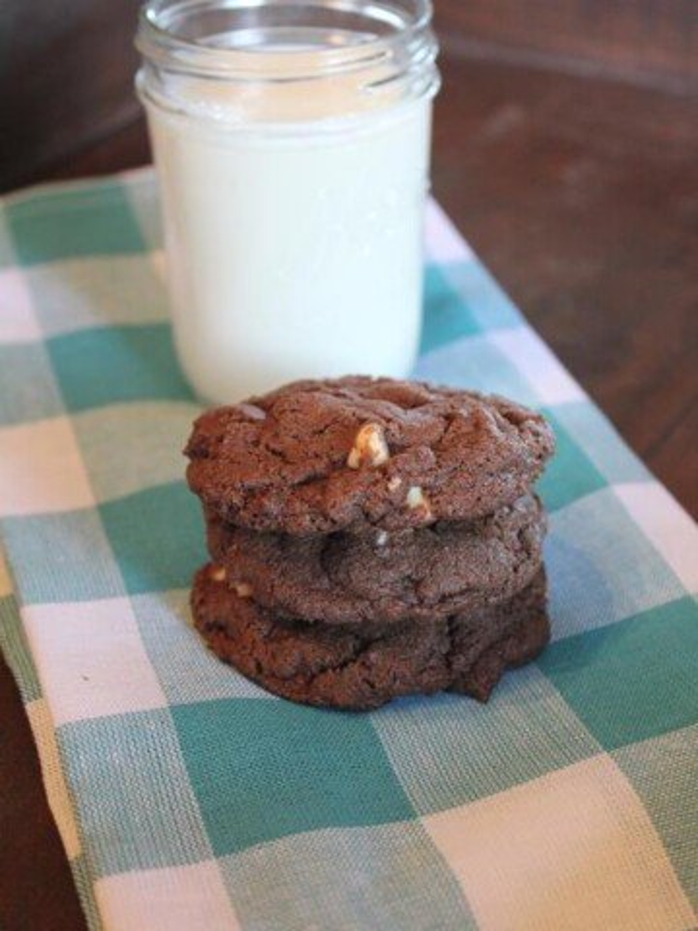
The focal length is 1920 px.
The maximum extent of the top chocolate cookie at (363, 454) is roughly 7.9 cm.
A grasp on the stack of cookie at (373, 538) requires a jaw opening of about 7.2 cm.
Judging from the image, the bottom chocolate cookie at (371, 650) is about 7.3 cm long.
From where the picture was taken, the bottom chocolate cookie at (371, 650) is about 42.2 cm away.
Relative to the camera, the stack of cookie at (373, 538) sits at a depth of 41.5 cm.
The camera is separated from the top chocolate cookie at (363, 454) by 41.1 cm.
